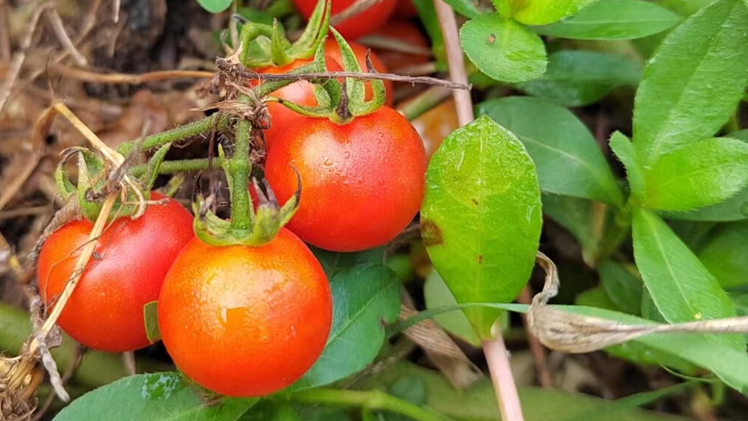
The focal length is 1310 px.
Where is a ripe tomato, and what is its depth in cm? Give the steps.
Position in the image: (245, 313)
Opposite edges: (162, 331), (331, 298)
Size in pixels = √((331 − 162)² + (331 − 298)²) = 172 px
True size ≈ 2.5 cm
Depth = focal length × true size ÷ size in pixels = 1310 × 2.5 ÷ 172 = 19.0 cm
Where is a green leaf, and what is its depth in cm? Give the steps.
Position in the image: (482, 216)
Opposite edges: (480, 117), (485, 335)
Size in pixels = √((485 − 480)² + (335 − 117)²) = 218 px
True size ≈ 3.4 cm
Depth = focal length × true size ÷ size in pixels = 1310 × 3.4 ÷ 218 = 20.4 cm
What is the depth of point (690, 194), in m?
0.210
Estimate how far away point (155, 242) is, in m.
0.204
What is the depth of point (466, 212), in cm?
20.6
